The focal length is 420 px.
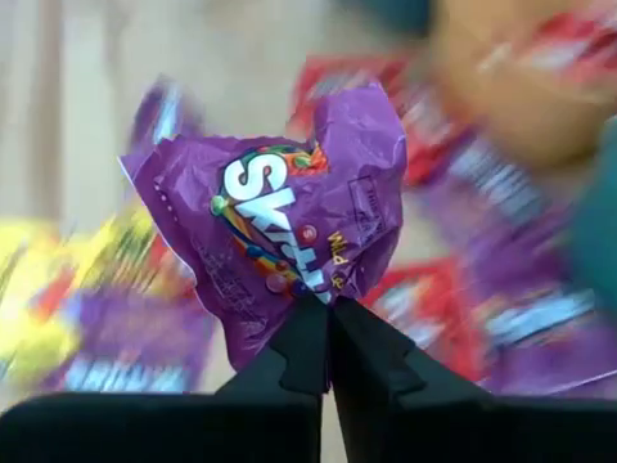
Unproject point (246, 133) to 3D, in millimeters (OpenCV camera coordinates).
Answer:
(-44, -69, 293)

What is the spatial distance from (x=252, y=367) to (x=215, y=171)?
0.181ft

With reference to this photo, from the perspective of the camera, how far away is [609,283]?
0.692 feet

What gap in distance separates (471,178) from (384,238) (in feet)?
0.56

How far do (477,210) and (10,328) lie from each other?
0.26 m

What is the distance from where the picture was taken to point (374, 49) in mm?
332

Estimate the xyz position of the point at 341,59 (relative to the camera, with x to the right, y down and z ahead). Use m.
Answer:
(0.024, -0.129, 0.316)

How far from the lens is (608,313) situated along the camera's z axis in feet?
0.72

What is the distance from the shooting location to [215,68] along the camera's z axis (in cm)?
32.5

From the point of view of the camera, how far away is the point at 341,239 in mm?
100

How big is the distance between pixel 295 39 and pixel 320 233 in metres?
0.29

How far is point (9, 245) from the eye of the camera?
0.790ft

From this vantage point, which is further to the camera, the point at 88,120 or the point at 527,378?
the point at 88,120

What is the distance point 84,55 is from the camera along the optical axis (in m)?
0.34

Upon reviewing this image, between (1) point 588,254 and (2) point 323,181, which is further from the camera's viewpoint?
(1) point 588,254

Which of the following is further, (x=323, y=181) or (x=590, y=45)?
(x=590, y=45)

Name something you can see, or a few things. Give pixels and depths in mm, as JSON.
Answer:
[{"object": "purple packet", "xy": [284, 211], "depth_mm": 97}]

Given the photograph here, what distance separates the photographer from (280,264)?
101 mm
